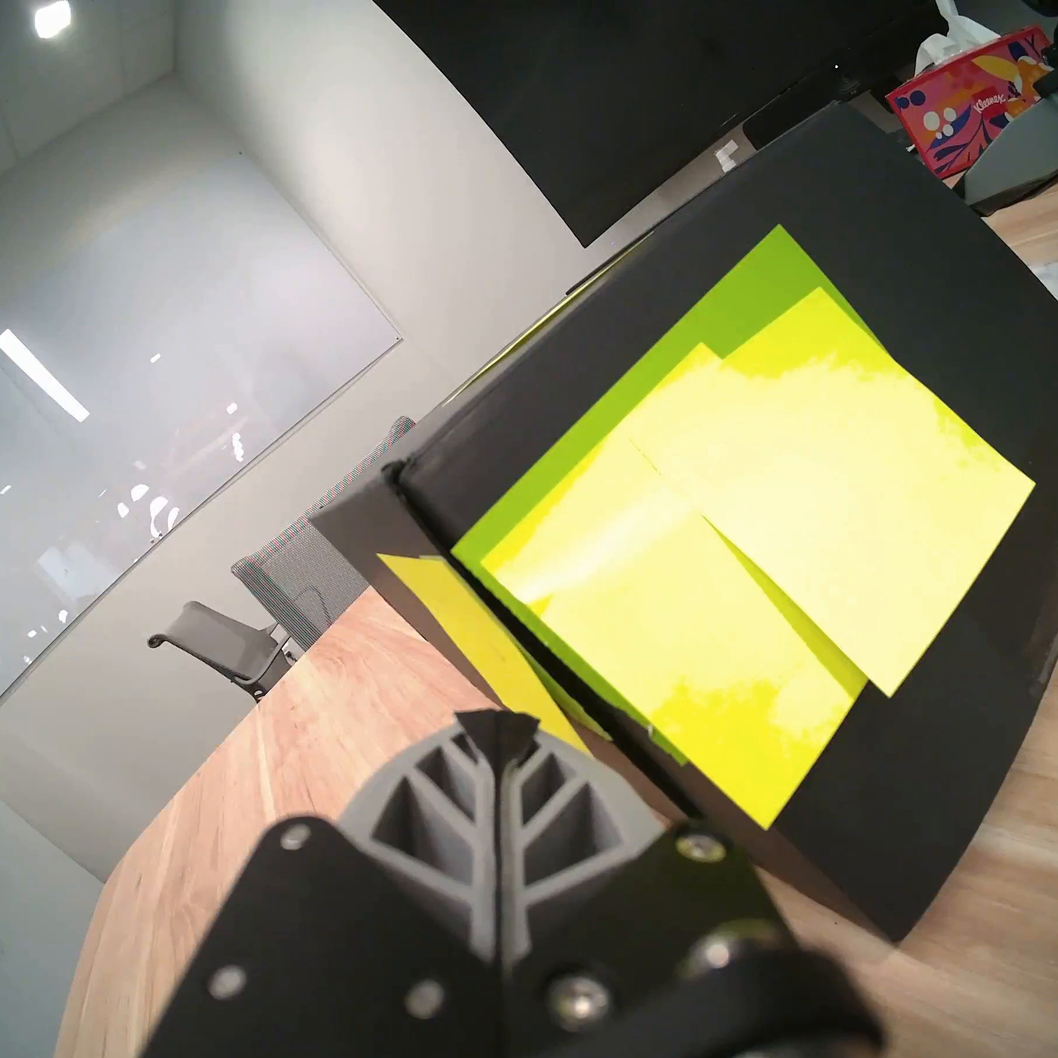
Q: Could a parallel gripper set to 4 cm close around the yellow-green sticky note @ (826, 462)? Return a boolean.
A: false
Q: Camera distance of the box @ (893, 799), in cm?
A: 11.1
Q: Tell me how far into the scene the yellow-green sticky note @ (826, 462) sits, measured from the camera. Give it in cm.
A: 12.1
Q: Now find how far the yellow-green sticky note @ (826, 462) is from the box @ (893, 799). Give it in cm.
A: 7.5
